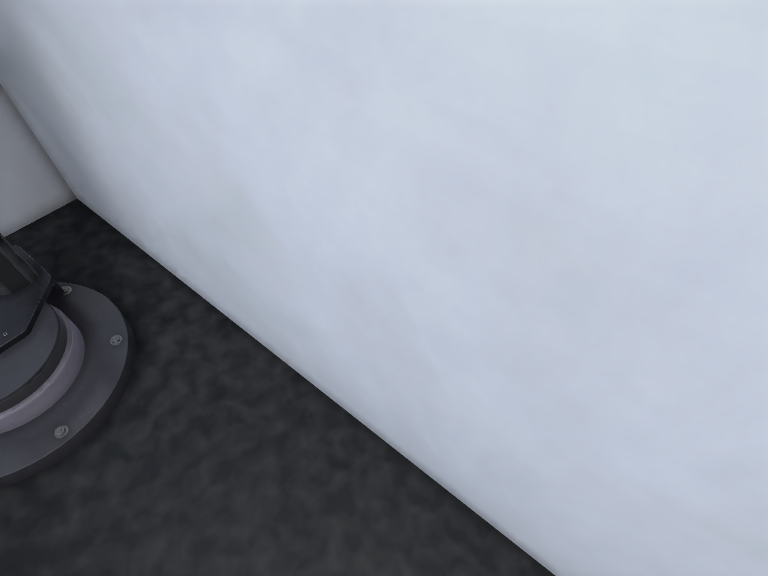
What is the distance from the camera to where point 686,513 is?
1.471ft

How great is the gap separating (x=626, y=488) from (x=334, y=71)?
536 millimetres

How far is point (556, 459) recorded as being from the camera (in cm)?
54.2

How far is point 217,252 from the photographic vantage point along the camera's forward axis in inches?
32.86

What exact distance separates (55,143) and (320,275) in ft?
2.997

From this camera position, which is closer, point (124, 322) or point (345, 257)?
point (345, 257)

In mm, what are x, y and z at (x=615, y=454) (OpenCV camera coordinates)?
(249, 179, 459)

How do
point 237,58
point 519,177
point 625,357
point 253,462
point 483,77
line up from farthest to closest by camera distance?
point 253,462 → point 237,58 → point 625,357 → point 519,177 → point 483,77

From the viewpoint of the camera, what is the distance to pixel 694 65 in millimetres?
214

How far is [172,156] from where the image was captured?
0.676 meters

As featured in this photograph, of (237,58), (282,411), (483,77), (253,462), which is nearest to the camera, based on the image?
(483,77)

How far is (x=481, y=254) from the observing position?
0.391m

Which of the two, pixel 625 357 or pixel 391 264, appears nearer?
pixel 625 357

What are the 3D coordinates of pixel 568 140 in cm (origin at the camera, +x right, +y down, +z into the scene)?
(12.0, -9.6, 27.6)

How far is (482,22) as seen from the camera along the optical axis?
0.863ft

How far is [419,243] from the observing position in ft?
1.431

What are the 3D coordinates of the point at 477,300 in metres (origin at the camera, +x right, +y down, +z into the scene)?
(0.096, 0.013, 0.437)

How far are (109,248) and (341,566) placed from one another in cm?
102.8

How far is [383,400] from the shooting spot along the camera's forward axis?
790mm

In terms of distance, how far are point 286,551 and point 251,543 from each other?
2.72 inches

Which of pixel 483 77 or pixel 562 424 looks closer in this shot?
pixel 483 77

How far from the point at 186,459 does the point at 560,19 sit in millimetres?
978

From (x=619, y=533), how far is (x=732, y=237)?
0.482 metres
